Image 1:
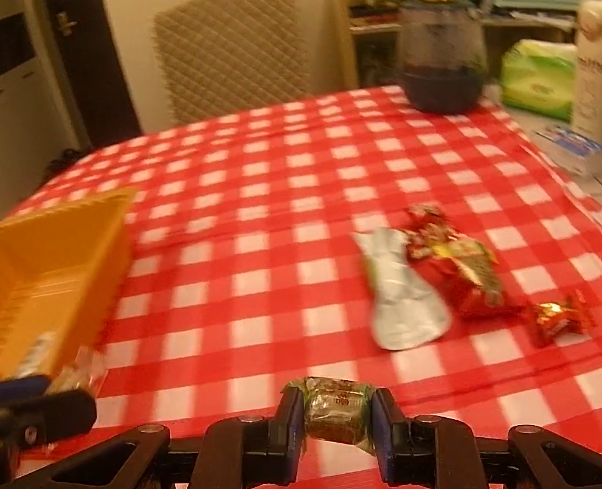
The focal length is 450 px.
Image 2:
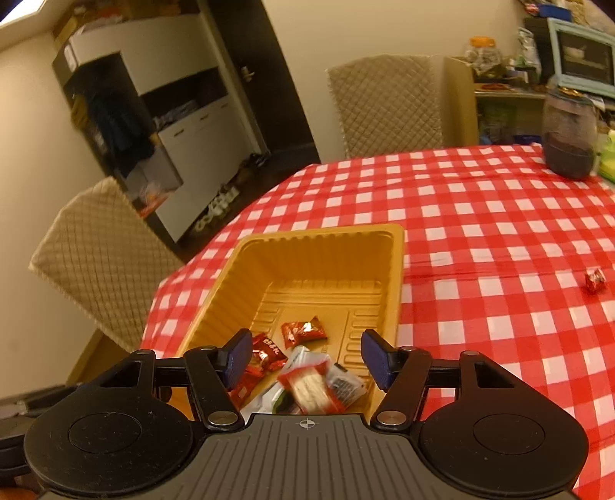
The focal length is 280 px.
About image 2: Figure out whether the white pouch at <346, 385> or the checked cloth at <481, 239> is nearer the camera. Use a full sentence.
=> Of the white pouch at <346, 385> and the checked cloth at <481, 239>, the one nearer the lens is the white pouch.
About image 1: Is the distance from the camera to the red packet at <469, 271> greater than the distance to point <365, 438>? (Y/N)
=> Y
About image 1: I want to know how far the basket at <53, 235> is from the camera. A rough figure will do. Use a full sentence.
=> From where the picture was taken, the basket at <53, 235> is about 45 cm away.
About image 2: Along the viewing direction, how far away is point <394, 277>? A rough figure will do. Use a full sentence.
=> The camera sees point <394, 277> at a depth of 26 cm.
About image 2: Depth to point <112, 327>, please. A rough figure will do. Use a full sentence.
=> Point <112, 327> appears at a camera distance of 72 cm.
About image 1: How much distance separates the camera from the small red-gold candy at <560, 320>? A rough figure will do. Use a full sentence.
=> Seen from the camera, the small red-gold candy at <560, 320> lies at a depth of 27 cm.
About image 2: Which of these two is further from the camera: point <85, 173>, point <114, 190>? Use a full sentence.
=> Of point <85, 173> and point <114, 190>, the camera is farther from point <85, 173>.
